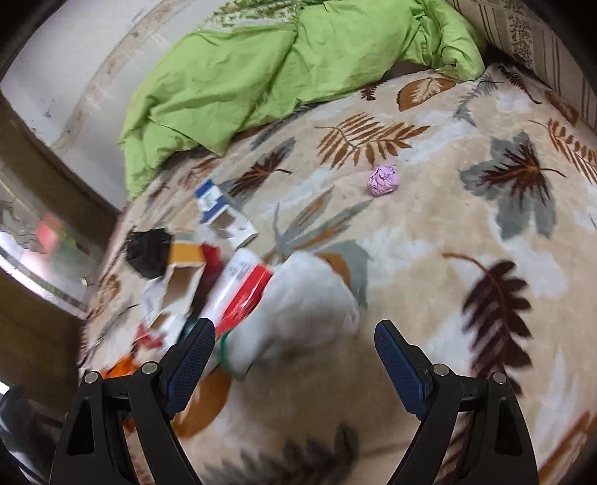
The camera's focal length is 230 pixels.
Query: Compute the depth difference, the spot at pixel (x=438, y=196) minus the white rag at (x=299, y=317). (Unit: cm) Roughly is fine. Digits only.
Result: 3
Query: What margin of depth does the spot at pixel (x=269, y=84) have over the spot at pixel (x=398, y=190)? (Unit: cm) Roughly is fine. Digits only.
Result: 18
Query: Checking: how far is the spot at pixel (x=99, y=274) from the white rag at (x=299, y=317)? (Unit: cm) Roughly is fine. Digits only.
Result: 71
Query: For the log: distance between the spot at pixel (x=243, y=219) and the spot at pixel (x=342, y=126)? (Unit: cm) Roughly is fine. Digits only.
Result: 21
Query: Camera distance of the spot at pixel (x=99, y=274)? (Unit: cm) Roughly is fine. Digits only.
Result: 51
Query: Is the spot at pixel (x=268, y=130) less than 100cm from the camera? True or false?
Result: True.
